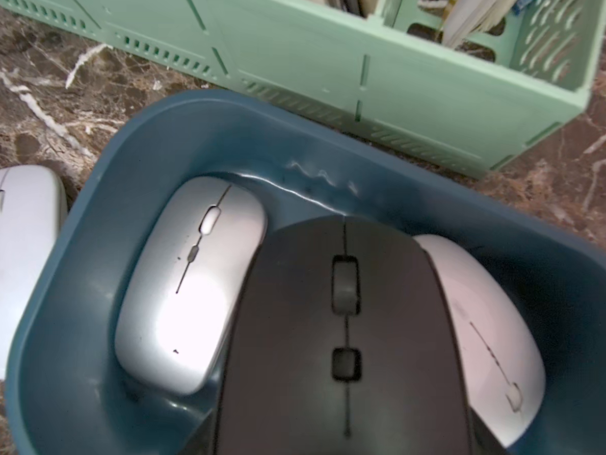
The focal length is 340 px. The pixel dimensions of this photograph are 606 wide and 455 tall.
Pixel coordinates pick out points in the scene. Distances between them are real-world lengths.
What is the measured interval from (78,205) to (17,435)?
0.085 m

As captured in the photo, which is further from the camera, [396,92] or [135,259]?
[135,259]

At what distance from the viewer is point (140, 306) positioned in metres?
0.183

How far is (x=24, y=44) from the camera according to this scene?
0.789 ft

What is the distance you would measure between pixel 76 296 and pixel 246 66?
0.131m

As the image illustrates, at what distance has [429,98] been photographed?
0.147 metres

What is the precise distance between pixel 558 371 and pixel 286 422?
165 millimetres

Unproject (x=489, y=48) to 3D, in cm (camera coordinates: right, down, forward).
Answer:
(11.8, -10.5, 20.7)

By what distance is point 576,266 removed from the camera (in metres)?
0.137

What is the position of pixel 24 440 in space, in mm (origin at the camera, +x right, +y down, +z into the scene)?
(-105, 76, 140)

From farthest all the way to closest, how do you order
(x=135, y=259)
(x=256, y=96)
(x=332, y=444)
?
1. (x=256, y=96)
2. (x=135, y=259)
3. (x=332, y=444)

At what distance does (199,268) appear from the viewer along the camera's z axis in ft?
0.594

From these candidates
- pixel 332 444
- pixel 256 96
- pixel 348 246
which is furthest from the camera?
pixel 256 96

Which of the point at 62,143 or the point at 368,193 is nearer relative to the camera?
the point at 368,193

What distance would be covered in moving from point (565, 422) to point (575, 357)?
0.093 feet

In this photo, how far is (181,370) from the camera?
0.593ft

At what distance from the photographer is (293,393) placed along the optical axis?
0.073m

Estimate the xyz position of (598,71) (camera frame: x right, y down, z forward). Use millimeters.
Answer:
(191, -94, 205)

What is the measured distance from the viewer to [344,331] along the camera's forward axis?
0.079 m

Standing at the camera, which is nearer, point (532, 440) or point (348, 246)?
point (348, 246)

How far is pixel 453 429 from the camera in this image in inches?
2.72

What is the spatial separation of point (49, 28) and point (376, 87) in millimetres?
223

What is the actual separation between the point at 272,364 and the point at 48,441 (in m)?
0.127
